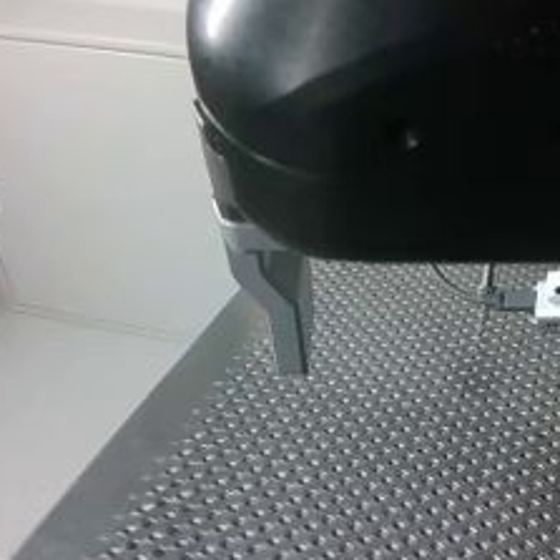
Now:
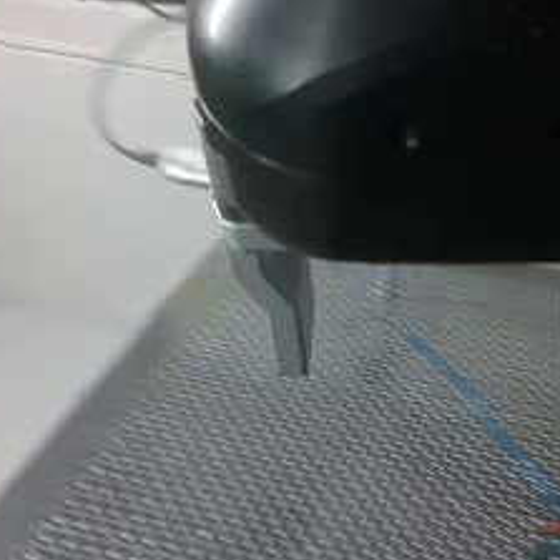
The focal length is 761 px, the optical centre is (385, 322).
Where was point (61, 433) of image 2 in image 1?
[107, 459]
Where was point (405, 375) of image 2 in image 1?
[519, 383]
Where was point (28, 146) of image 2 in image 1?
[94, 154]
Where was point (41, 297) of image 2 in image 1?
[112, 312]
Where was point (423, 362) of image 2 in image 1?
[539, 367]
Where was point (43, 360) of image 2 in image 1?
[114, 377]
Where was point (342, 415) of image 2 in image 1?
[445, 434]
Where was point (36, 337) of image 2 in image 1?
[107, 354]
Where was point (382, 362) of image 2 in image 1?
[489, 368]
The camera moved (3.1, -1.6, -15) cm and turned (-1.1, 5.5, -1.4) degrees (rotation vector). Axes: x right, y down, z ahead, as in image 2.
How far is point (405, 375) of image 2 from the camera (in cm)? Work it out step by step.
Same point in image 1: (519, 383)
Lens distortion: small
Corrected for the turn = (519, 383) rotated by (1.1, -5.5, 1.4) degrees = (443, 370)
Parallax in x = 443 − 405 = 38 px
Pixels from centre = 443 − 385 = 58 px
Depth = (focal length × move right − pixels from centre × move ahead) ÷ parallax = (761 × 3.1 − 58 × (-15)) ÷ 38 = (2359.1 − (-870)) ÷ 38 = 3229.1 ÷ 38 = 85.0 cm
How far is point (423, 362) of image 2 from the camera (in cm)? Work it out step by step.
Same point in image 1: (539, 367)
Lens distortion: small
Corrected for the turn = (539, 367) rotated by (1.1, -5.5, 1.4) degrees = (463, 355)
Parallax in x = 463 − 423 = 40 px
Pixels from centre = 463 − 385 = 78 px
Depth = (focal length × move right − pixels from centre × move ahead) ÷ parallax = (761 × 3.1 − 78 × (-15)) ÷ 40 = (2359.1 − (-1170)) ÷ 40 = 3529.1 ÷ 40 = 88.2 cm
